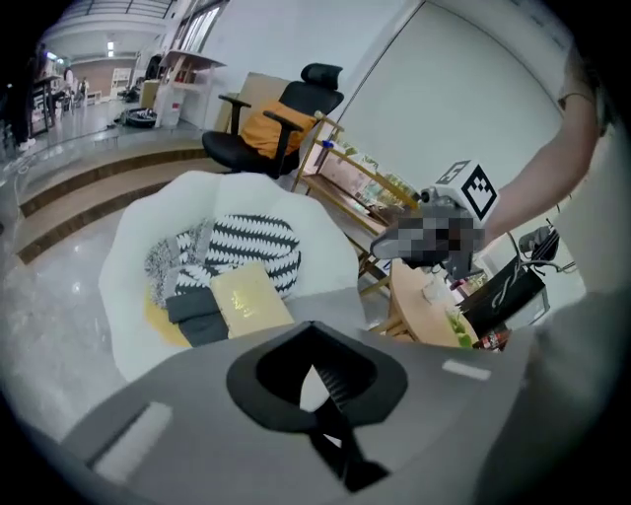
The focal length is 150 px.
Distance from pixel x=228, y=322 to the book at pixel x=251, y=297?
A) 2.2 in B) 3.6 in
B) 3.6 in

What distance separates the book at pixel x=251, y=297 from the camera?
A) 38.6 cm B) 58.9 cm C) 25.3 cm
A) 38.6 cm

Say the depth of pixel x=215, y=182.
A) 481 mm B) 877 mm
A) 481 mm

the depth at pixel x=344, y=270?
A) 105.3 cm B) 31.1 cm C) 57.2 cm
C) 57.2 cm

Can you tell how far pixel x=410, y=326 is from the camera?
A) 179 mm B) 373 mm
B) 373 mm

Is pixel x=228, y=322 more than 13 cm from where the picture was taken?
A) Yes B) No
A) Yes

